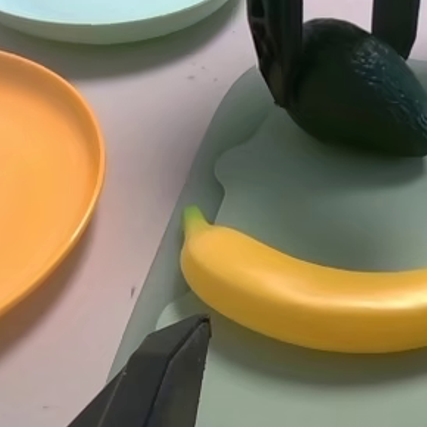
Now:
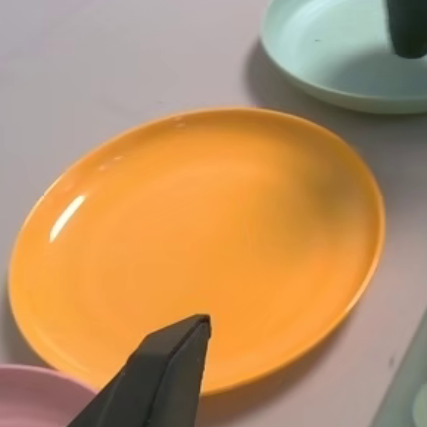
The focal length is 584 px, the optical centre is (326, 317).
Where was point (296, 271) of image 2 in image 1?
[14, 213]
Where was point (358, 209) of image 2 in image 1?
[77, 141]
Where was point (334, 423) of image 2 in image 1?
[74, 361]
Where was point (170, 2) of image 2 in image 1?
out of view
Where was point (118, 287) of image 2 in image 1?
out of view
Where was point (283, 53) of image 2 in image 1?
out of view
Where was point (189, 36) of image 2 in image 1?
out of view
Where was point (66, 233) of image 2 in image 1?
out of view
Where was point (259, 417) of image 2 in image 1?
out of view
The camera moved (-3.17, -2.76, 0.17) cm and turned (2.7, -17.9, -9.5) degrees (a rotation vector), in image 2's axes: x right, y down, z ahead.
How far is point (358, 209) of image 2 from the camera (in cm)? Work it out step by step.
Same point in image 1: (77, 141)
Lens distortion: small
With the camera's turn undone = (77, 141) rotated by (-2.7, 17.9, 9.5) degrees = (301, 161)
Shift in x = 301 - 358 = -57 px
Pixels from centre = 301 - 326 = -25 px
Depth = (focal length · move right - pixels from centre · move ahead) / shift = (584 · (-3.17) - (-25) · 0.17) / (-57) = (-1851.28 - (-4.25)) / (-57) = -1847.03 / (-57) = 32.4 cm
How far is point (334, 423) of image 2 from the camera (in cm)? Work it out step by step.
Same point in image 1: (74, 361)
Lens distortion: small
With the camera's turn undone = (74, 361) rotated by (-2.7, 17.9, 9.5) degrees = (264, 360)
Shift in x = 264 - 334 = -70 px
Pixels from centre = 264 - 326 = -62 px
Depth = (focal length · move right - pixels from centre · move ahead) / shift = (584 · (-3.17) - (-62) · 0.17) / (-70) = (-1851.28 - (-10.54)) / (-70) = -1840.74 / (-70) = 26.3 cm
